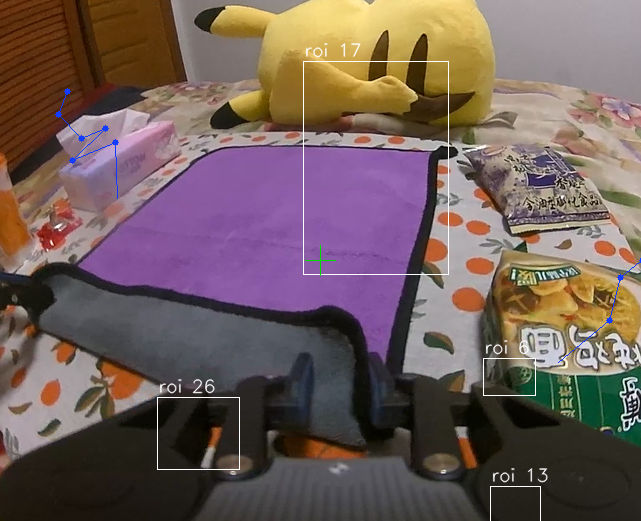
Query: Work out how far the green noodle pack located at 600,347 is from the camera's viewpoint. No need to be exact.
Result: Relative to the camera, the green noodle pack located at 600,347 sits at a depth of 12 cm.
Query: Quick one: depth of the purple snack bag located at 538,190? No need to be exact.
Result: The distance between the camera and the purple snack bag located at 538,190 comes out to 26 cm.
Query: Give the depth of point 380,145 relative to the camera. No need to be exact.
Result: From where the picture was taken, point 380,145 is about 41 cm away.
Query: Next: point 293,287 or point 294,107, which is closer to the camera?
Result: Of point 293,287 and point 294,107, the shallower in depth is point 293,287.
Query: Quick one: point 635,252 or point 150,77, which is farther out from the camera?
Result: Seen from the camera, of point 150,77 and point 635,252 the further one is point 150,77.
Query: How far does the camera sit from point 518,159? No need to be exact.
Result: Relative to the camera, point 518,159 sits at a depth of 28 cm.
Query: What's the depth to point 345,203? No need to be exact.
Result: The scene depth at point 345,203 is 30 cm.
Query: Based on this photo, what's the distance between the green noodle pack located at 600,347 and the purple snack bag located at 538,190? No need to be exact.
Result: Going straight from the green noodle pack located at 600,347 to the purple snack bag located at 538,190 covers 18 cm.
